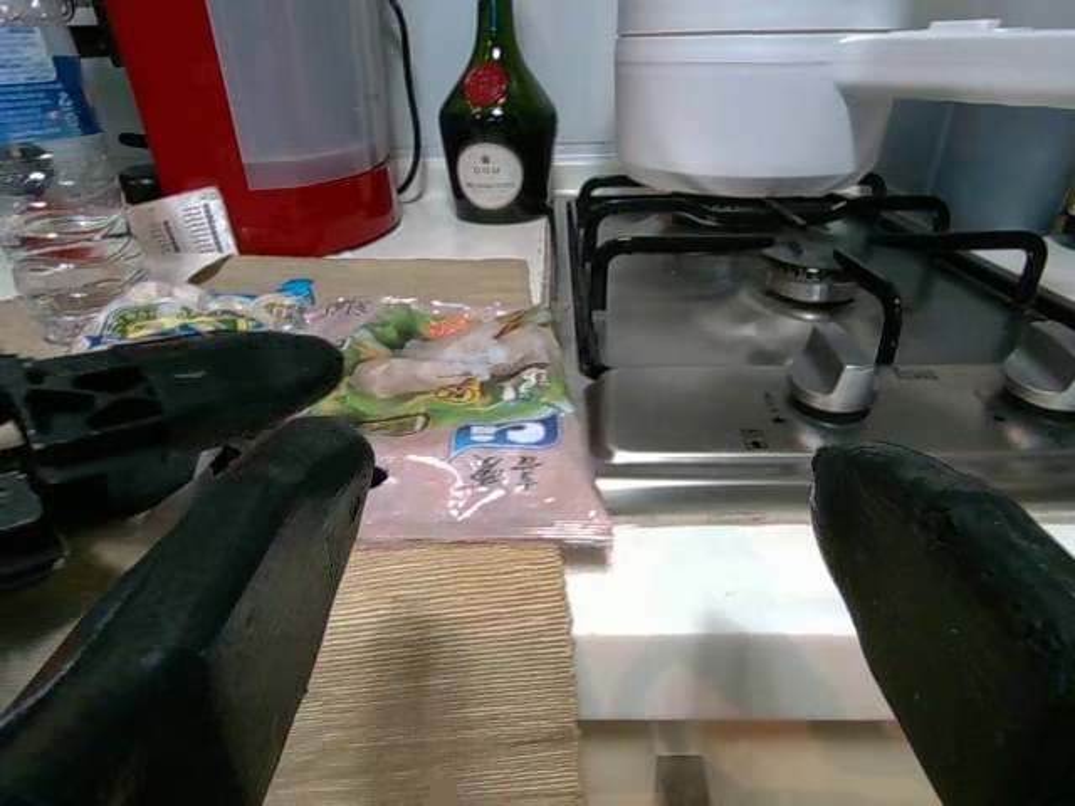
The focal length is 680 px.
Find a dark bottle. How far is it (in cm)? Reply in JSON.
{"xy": [498, 116], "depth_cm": 54.2}
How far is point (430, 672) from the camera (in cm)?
17.5
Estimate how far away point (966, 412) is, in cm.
24.4
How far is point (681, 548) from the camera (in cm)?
20.7
